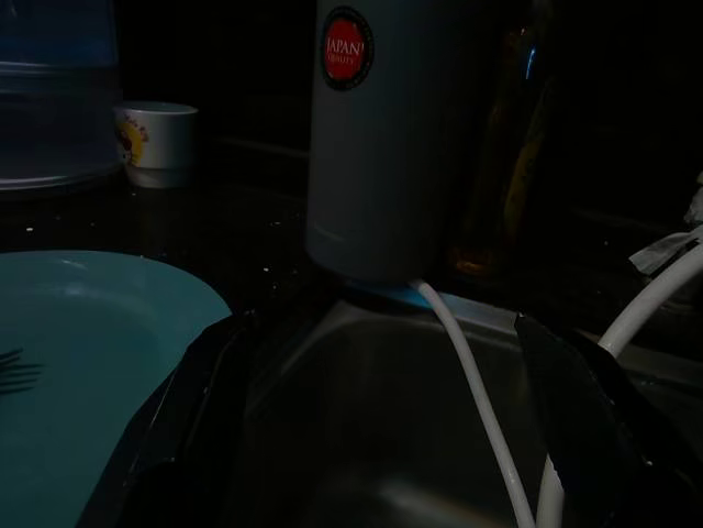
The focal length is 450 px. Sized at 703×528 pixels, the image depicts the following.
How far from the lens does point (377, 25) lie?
0.26m

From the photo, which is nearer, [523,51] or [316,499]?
[523,51]

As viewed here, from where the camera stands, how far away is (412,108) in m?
0.28

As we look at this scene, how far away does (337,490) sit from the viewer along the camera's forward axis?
0.38 meters

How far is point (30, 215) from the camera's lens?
1.236 ft

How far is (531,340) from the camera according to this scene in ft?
0.33

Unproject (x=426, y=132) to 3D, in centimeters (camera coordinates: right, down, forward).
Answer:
(4.8, -8.0, 28.9)

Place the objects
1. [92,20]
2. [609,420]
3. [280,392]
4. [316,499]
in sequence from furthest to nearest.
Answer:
[92,20], [316,499], [280,392], [609,420]

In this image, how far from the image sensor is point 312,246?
35.3 centimetres

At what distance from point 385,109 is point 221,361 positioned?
0.765 feet

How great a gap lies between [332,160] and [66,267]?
0.598ft

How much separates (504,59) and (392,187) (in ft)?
0.38

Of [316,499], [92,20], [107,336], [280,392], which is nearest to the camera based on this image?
[107,336]

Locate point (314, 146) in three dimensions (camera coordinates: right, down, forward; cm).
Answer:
(-2.8, -8.0, 32.6)

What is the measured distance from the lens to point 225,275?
1.055 ft

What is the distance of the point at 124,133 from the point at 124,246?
168mm

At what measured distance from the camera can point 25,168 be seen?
40.9cm

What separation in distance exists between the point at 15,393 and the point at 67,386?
0.063ft

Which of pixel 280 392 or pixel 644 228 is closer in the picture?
pixel 280 392

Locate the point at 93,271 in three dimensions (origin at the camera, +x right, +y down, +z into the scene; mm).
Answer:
(-161, 10, 274)

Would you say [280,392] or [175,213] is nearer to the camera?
[280,392]

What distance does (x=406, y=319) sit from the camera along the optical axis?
1.148 ft
